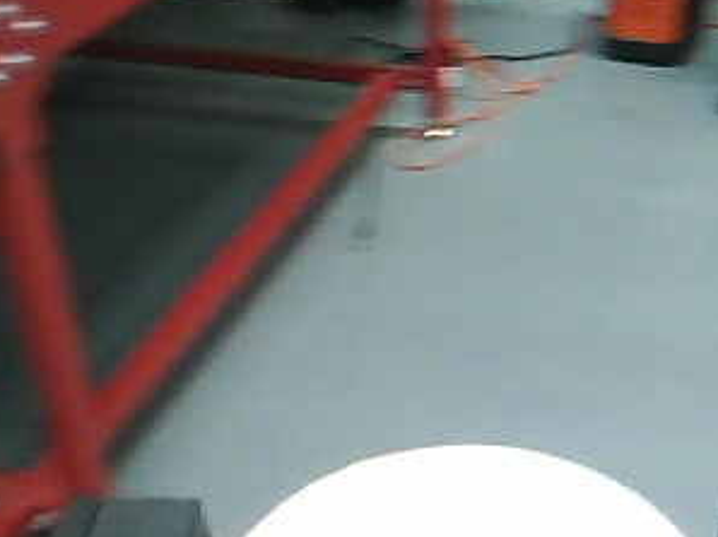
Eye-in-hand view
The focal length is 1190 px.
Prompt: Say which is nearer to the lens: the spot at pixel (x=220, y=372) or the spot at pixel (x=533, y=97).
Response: spot at pixel (x=220, y=372)

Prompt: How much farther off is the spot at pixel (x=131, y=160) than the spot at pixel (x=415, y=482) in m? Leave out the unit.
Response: 2.38

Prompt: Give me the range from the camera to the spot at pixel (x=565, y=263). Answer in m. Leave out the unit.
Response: 2.15

